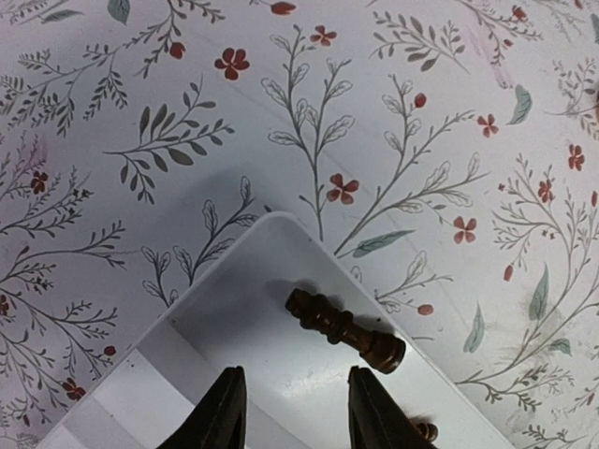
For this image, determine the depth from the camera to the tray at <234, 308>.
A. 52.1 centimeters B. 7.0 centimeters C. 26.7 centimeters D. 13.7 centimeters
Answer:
D.
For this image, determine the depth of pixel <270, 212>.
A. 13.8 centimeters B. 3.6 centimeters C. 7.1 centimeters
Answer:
A.
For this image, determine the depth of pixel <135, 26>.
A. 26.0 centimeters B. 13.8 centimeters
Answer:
B.
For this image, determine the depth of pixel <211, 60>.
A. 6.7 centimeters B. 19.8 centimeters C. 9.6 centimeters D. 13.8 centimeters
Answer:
D.
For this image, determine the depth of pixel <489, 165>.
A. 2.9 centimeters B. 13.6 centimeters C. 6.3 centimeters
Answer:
B.
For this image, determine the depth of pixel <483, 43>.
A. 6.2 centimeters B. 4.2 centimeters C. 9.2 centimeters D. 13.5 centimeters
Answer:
D.
